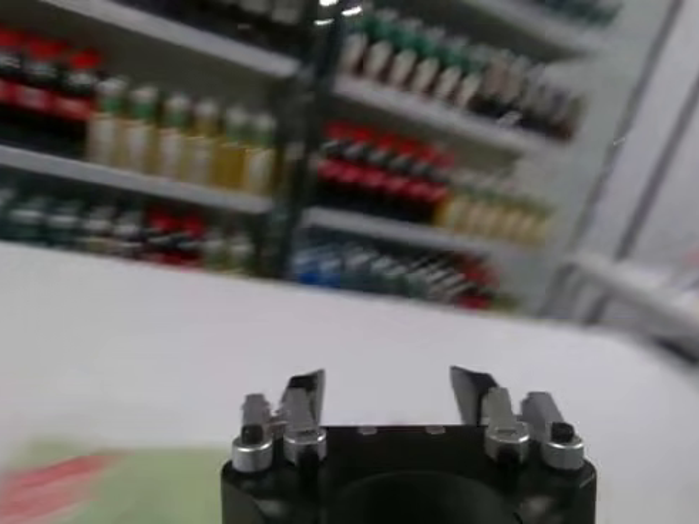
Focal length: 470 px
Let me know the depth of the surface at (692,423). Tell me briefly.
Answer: 1.9ft.
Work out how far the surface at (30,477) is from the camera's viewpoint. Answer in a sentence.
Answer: The depth is 0.9ft.
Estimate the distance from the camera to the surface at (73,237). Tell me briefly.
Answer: 3.9ft, roughly.
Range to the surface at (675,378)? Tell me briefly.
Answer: Somewhere near 2.3ft.
